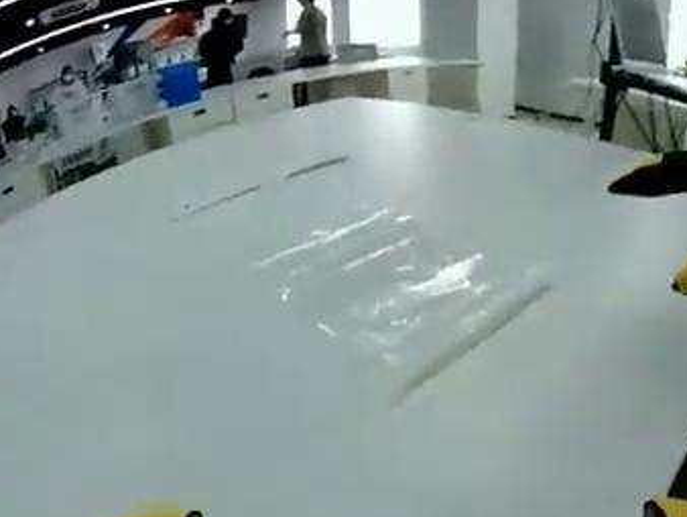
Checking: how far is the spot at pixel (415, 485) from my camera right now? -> 0.182 metres
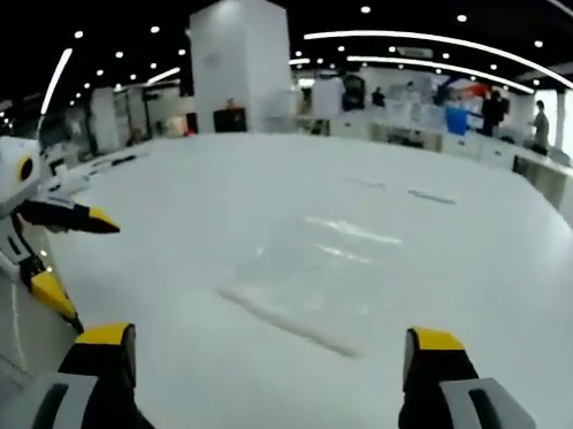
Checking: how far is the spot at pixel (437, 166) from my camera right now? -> 0.741 metres
